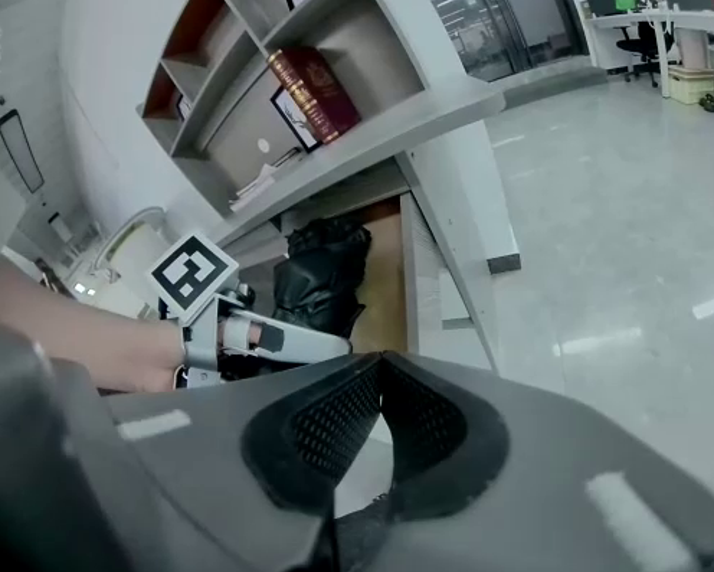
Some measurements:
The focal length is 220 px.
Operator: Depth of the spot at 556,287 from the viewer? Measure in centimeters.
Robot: 60.9
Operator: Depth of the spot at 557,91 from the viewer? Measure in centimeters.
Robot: 126.5
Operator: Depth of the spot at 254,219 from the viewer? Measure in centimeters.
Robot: 24.5
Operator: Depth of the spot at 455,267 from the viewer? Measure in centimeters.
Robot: 26.6
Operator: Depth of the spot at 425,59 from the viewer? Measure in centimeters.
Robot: 31.9
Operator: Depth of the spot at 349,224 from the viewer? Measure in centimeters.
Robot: 24.6
